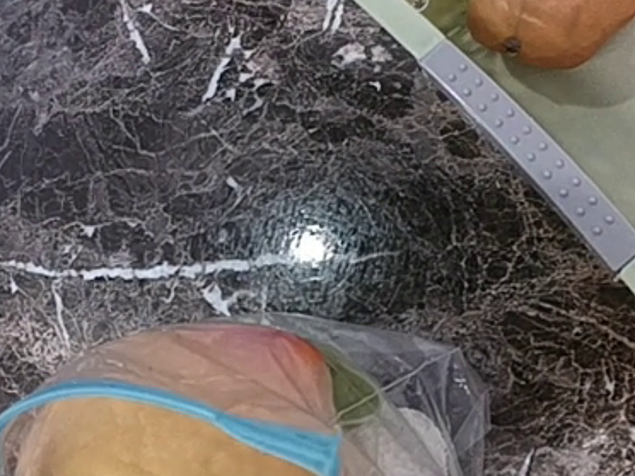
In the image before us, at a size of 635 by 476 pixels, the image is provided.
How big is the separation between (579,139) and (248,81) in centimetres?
16.0

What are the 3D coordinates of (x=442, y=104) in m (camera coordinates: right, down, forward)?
(0.054, -0.058, 0.245)

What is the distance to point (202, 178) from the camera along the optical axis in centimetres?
28.5

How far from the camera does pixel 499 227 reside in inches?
8.86

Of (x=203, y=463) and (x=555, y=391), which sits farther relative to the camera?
(x=555, y=391)

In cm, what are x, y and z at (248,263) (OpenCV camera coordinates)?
(-3.1, 1.2, 26.5)

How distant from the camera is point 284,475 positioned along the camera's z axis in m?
0.100

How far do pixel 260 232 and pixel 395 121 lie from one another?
0.078 m

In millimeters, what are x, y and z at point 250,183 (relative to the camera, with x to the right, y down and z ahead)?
(-32, -26, 274)

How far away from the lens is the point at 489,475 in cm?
20.6

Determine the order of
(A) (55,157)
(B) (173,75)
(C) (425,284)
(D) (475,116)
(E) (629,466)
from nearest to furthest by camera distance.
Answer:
(D) (475,116) < (E) (629,466) < (C) (425,284) < (B) (173,75) < (A) (55,157)

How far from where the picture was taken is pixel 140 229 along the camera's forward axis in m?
0.295

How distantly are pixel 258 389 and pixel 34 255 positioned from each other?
26.6 cm

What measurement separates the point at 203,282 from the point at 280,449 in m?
0.181

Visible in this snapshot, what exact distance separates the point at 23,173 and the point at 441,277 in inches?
10.69

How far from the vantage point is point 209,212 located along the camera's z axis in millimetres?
279

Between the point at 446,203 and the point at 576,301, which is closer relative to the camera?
the point at 576,301

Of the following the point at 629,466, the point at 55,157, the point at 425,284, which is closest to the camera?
the point at 629,466

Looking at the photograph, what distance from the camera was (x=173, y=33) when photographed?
31.6 centimetres

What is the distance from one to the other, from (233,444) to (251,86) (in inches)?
8.54

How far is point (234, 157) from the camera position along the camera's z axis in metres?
0.280

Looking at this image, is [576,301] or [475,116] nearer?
[475,116]

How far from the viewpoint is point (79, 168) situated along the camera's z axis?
32.3 centimetres
